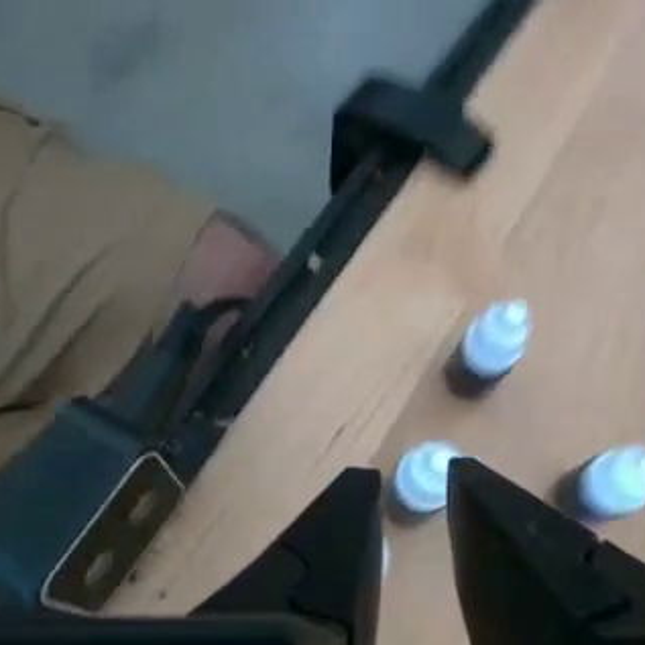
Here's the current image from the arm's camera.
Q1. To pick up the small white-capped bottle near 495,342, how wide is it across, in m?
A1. 0.018

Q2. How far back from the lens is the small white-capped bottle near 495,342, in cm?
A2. 19.2

